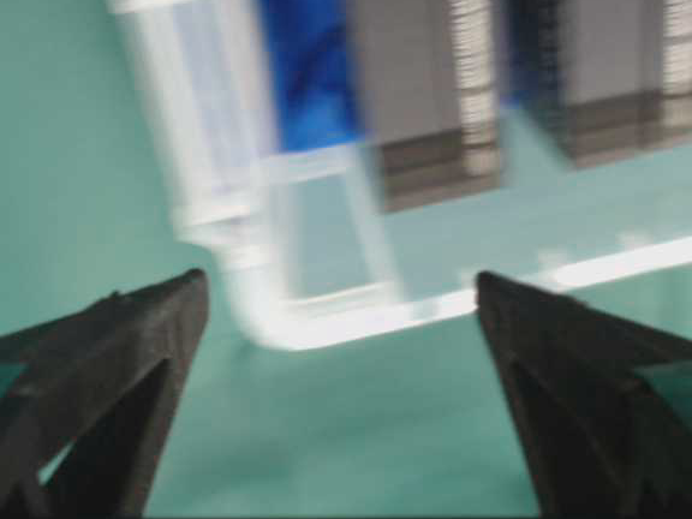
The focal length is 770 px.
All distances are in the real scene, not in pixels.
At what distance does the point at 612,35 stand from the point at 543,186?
4.20 inches

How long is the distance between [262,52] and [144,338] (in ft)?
0.789

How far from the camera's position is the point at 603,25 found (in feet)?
0.935

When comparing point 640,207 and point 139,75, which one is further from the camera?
point 139,75

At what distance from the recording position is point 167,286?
5.87 inches

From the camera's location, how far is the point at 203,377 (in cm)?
47.7

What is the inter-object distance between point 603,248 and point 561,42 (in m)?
0.079

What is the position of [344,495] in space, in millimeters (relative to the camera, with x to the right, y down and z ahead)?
(-1, 167, 541)

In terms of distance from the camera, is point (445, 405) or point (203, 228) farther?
point (445, 405)

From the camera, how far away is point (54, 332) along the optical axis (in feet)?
0.401

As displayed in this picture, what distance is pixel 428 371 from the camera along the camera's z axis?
1.633ft

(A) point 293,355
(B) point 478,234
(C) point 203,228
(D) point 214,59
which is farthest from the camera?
(A) point 293,355

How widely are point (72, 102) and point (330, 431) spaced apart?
0.265 metres

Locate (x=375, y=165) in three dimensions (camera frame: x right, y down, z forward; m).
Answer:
(0.012, -0.037, 0.301)

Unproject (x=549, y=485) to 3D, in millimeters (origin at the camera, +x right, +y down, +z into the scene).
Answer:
(34, 38, 128)

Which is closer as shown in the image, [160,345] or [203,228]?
[160,345]

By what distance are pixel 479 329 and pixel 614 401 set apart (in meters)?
0.393

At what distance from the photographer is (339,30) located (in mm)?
360

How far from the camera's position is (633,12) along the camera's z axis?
0.284m

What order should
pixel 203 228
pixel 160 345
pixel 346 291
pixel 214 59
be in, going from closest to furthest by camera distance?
pixel 160 345 < pixel 214 59 < pixel 203 228 < pixel 346 291

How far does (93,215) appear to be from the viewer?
415mm

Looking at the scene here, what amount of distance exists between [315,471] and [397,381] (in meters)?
0.090

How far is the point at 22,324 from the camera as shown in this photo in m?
0.442
